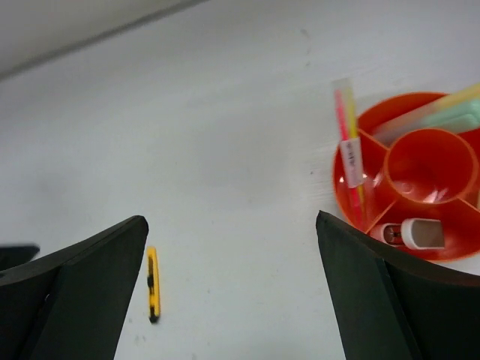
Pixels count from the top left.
how far till the fingertips are even with the yellow-black pen
Options: 0.17 m | 0.08 m | 0.04 m | 0.02 m
Answer: 0.08 m
Lateral offset direction of the yellow-black pen relative to the TCP: left or right?
Options: left | right
Answer: left
